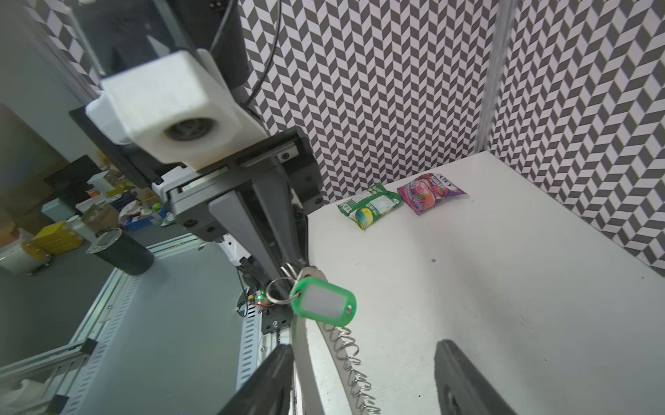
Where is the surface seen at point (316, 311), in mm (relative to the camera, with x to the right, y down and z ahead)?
(-19, 49, 129)

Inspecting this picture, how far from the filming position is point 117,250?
0.61 metres

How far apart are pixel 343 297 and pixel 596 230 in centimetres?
67.5

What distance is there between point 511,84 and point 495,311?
0.56m

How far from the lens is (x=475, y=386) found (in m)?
0.07

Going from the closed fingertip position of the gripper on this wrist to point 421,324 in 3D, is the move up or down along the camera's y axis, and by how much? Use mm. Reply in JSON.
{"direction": "down", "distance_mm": 144}

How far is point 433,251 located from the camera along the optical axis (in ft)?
1.84

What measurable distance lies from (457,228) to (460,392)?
0.58 metres

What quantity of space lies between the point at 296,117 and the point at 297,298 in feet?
1.86

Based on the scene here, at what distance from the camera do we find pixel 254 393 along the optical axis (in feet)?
0.22

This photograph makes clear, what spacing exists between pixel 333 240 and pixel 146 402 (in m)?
0.49

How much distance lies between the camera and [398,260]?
0.56 metres

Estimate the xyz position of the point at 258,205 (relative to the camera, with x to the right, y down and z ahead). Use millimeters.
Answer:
(-65, -8, 162)

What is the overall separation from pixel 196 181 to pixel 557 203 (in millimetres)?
777

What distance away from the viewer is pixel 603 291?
0.44 metres

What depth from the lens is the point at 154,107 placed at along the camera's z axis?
0.08 meters

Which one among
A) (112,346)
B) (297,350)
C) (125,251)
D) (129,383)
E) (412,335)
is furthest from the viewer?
(125,251)

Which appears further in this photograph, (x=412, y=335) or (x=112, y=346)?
(x=112, y=346)

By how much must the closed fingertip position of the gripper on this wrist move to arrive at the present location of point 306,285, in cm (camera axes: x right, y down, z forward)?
(-2.5, -1.6, 3.3)

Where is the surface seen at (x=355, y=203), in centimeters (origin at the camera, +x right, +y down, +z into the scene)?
(1.3, -4.0, 70.2)

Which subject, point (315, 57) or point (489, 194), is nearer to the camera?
point (315, 57)

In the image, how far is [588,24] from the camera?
435mm

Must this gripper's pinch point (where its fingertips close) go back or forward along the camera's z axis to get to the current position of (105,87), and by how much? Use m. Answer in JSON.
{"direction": "back", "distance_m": 0.021}

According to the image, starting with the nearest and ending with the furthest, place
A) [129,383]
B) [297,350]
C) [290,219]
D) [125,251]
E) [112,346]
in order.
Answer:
[297,350] → [290,219] → [129,383] → [112,346] → [125,251]

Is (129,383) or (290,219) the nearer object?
(290,219)

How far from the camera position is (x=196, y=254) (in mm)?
700

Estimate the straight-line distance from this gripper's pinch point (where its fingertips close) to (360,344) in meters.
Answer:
0.40
